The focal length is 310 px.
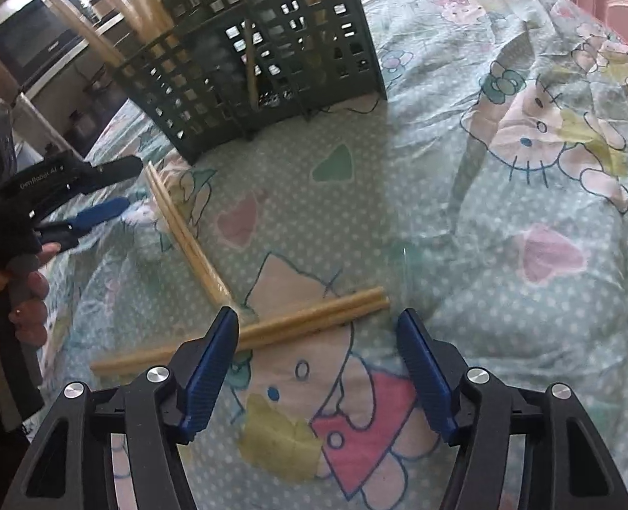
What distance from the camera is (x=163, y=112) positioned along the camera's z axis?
19.4cm

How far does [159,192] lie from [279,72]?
136 mm

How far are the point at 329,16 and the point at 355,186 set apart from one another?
10.7cm

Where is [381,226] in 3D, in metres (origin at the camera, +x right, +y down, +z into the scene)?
(0.032, -0.013, 0.142)

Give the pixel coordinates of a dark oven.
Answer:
[33,39]

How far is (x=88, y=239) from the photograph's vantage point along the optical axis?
0.810ft

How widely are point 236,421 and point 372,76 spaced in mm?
219

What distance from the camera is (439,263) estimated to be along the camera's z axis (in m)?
0.124

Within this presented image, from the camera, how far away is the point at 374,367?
0.113 m

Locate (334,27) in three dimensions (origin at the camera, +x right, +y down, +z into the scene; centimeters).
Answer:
(1.2, -13.7, 14.9)

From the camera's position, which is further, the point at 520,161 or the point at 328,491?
the point at 520,161

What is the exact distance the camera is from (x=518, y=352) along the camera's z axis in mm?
93

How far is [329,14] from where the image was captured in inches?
5.54

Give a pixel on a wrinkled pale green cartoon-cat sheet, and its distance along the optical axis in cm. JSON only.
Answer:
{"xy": [495, 219], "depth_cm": 12.2}

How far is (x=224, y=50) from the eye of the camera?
0.158 metres

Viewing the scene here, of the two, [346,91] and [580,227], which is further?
[346,91]

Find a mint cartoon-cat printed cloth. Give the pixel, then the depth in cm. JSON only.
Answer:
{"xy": [545, 169], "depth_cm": 12.1}

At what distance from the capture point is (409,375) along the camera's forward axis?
0.350 feet

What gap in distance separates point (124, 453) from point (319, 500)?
0.405 ft
